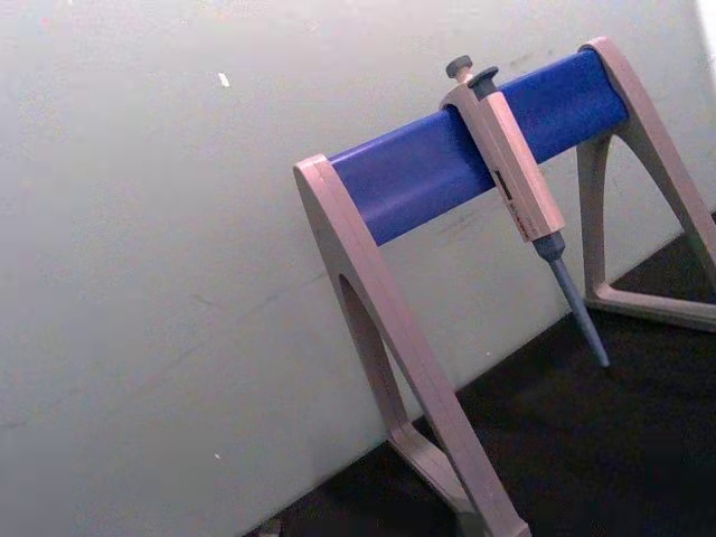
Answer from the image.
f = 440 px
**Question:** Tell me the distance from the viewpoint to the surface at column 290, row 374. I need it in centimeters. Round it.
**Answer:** 43 cm

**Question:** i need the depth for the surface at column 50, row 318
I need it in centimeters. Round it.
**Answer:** 35 cm

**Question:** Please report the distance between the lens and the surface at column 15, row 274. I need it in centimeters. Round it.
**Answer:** 34 cm

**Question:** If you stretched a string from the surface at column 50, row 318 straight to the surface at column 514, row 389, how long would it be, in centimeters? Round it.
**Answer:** 43 cm

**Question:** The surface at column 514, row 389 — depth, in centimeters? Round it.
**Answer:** 45 cm

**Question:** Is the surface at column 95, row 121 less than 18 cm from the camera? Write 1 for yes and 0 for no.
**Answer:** 0

